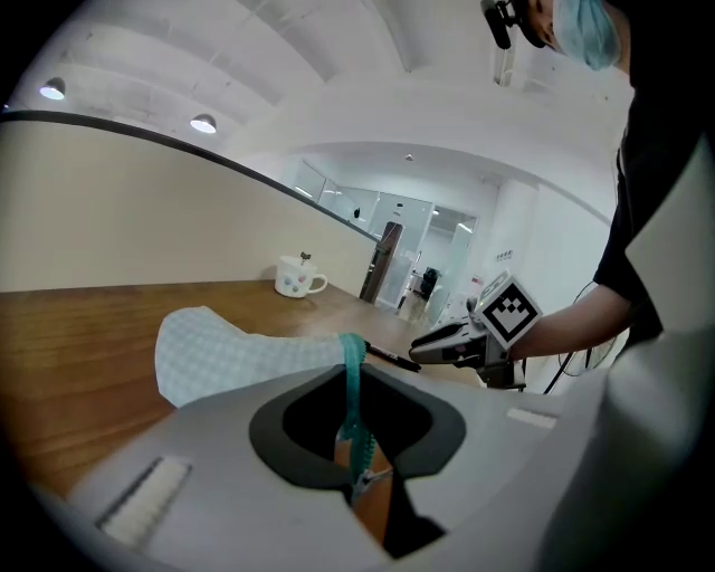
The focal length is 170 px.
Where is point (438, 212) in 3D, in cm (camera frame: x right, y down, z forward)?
(186.7, -156.9, 334.7)

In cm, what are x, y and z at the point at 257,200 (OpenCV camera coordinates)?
(-23.1, -20.0, 34.9)

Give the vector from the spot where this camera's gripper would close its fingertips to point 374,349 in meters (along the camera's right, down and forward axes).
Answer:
(0.031, 0.071, 0.195)

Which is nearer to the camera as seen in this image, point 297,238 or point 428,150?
point 297,238

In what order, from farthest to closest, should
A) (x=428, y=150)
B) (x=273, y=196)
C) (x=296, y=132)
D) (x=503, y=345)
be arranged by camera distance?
(x=296, y=132)
(x=428, y=150)
(x=273, y=196)
(x=503, y=345)

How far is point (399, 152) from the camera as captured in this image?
1.69 meters

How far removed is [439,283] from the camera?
3535 millimetres

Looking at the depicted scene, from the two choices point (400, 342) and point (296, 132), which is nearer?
point (400, 342)

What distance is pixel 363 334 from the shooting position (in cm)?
36.0

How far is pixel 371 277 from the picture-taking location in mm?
1645

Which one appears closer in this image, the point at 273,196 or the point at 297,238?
the point at 273,196

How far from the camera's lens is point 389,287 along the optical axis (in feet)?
12.06

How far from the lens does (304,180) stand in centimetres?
336.6

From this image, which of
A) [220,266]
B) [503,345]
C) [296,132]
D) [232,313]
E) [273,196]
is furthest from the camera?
[296,132]

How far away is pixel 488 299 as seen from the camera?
0.17 m

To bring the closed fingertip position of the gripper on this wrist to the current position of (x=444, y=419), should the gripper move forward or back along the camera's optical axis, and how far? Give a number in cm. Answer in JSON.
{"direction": "back", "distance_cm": 6.6}

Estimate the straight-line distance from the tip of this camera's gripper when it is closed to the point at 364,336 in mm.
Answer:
252

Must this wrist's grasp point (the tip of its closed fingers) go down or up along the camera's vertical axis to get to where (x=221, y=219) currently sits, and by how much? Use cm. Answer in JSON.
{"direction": "up", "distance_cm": 19.0}

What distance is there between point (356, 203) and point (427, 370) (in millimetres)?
4190

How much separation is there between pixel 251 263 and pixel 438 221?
4128 millimetres

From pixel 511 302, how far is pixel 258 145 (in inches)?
171.28

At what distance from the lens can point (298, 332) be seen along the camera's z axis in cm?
28.6

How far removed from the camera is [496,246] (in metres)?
2.04

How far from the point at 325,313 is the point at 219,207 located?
336 millimetres

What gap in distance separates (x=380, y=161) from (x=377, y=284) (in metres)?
3.39

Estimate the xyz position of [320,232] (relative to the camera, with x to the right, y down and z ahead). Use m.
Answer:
(-0.124, -0.185, 0.593)

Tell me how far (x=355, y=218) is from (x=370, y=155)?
1631 millimetres
